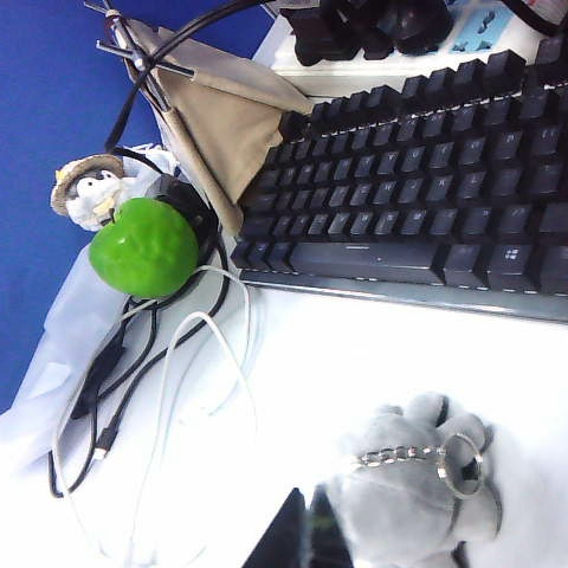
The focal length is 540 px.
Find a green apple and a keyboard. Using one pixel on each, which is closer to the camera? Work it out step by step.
Green apple: pixel (143, 253), depth ≈ 41.2 cm
Keyboard: pixel (554, 188), depth ≈ 22.4 cm
Depths: 22.4 < 41.2
Closer to the camera: keyboard
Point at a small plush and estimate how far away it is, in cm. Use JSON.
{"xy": [414, 497], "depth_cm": 19.7}
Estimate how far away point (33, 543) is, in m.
0.437
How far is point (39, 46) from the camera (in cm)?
49.1
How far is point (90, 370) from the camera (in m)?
0.453
